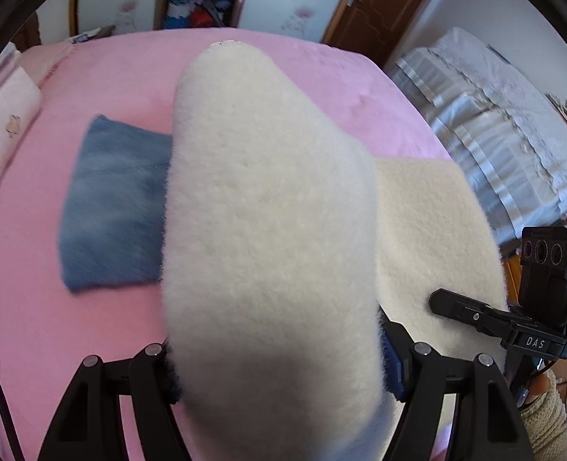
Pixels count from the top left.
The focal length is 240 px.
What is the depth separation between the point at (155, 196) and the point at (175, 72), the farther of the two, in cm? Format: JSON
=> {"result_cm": 22.9}
